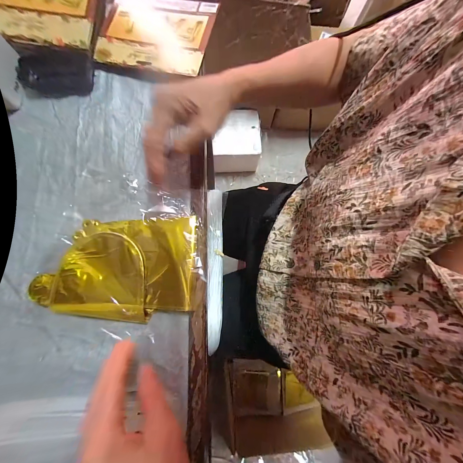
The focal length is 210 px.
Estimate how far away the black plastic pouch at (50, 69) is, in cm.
35.7
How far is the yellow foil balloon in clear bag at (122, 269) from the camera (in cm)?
30.0
